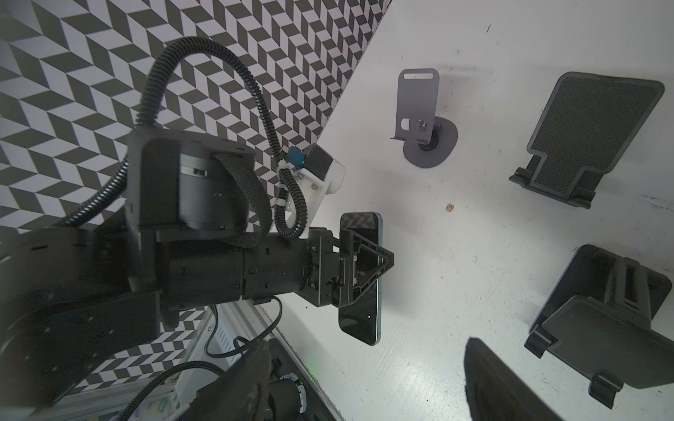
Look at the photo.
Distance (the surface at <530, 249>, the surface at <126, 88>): 55.0 cm
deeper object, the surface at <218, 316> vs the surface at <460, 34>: The surface at <218, 316>
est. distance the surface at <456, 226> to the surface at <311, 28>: 43.0 cm
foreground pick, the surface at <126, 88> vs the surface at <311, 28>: The surface at <126, 88>
